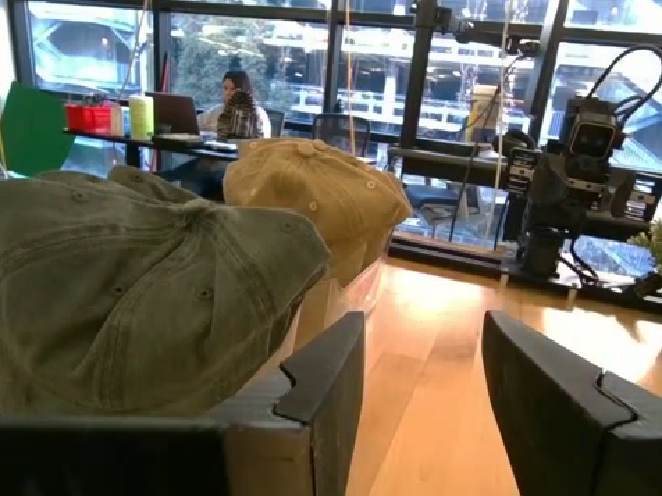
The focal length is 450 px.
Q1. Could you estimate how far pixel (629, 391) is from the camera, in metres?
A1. It's roughly 0.062 m from the lens.

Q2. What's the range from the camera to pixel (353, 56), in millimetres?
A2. It's 3438 mm away.

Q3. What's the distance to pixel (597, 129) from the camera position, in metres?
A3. The depth is 0.536 m.

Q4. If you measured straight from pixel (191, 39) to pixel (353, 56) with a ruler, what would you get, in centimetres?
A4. Just about 134.8 cm.

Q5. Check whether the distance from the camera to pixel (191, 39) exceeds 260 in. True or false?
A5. false

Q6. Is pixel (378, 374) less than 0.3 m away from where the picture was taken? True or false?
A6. false

